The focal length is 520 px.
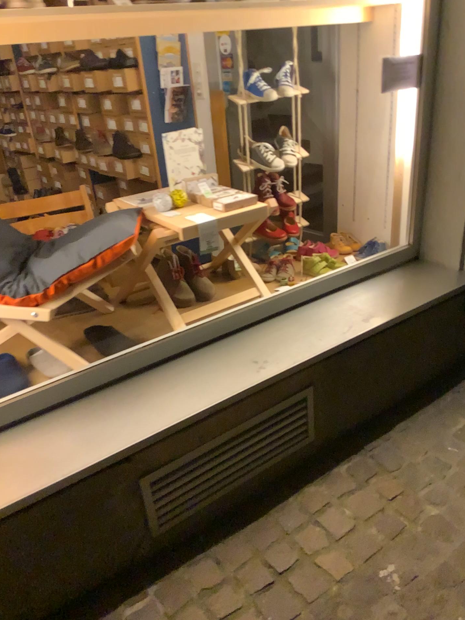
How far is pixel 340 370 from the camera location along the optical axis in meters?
1.76

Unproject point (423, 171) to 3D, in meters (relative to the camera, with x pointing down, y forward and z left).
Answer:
(-0.57, 2.12, -0.78)

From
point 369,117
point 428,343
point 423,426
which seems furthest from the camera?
point 369,117

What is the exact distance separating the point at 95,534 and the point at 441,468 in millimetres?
1118

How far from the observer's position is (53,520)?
1.29m

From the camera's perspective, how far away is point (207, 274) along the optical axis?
7.46 ft

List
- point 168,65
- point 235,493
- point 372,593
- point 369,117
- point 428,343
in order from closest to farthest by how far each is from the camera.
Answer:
point 372,593
point 235,493
point 428,343
point 369,117
point 168,65

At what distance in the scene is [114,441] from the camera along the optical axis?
1342 millimetres

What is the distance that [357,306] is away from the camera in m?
1.91

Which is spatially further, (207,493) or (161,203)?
(161,203)

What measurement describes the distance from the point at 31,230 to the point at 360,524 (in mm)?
1894

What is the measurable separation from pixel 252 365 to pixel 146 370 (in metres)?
0.33

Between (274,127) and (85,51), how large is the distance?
142 cm

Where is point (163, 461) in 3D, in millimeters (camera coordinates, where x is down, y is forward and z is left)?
(418, 1435, 190)

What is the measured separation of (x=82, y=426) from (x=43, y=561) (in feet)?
1.12

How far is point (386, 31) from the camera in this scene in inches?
79.8

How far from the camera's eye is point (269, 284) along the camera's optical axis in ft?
6.95

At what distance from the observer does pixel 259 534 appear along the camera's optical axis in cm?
156

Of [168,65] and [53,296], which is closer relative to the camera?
[53,296]

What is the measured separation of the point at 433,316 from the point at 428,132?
0.73 m

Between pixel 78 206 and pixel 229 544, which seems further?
pixel 78 206

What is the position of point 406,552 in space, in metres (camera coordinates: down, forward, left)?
(0.69, 1.48, -0.49)

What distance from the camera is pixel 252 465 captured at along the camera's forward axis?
1667mm
